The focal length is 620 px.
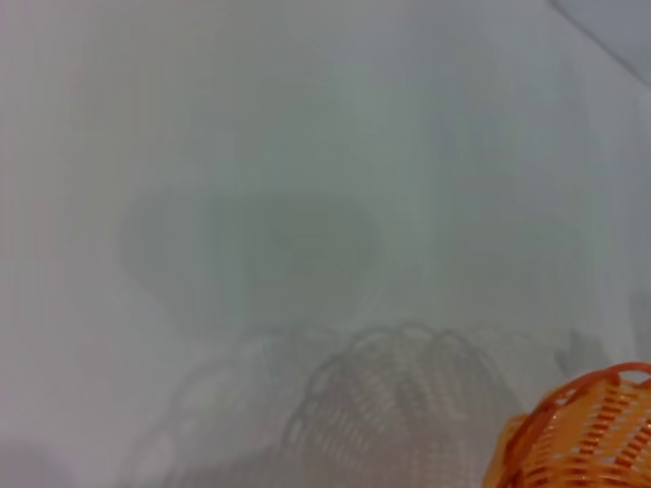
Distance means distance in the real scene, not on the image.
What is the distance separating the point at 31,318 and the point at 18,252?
0.73 inches

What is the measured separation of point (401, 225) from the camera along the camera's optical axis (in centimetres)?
30.8

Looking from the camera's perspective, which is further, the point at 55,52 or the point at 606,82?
the point at 606,82

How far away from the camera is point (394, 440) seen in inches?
10.56

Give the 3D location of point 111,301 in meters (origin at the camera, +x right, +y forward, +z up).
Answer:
(-0.063, 0.189, -0.017)

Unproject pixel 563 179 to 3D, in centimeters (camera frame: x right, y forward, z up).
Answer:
(18.3, 46.9, 5.1)

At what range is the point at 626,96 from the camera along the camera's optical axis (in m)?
0.637

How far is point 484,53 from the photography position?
0.421 m

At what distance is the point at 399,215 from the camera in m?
0.308

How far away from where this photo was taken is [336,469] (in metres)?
0.240

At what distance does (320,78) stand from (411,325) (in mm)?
124

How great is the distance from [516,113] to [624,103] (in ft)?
0.843

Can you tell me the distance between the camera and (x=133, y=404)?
187 mm

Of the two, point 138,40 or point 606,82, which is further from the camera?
point 606,82

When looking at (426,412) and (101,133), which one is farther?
(426,412)

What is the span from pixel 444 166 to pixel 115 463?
0.785ft

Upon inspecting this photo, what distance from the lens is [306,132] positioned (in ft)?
0.892

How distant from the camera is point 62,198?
0.185 m

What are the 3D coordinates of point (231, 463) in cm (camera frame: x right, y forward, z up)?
(-2.9, 20.7, -7.2)

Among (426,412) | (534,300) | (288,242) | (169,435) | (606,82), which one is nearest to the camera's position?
(169,435)

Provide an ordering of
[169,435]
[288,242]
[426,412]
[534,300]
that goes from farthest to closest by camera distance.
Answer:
[534,300] > [426,412] > [288,242] > [169,435]

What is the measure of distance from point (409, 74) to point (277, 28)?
0.329 ft
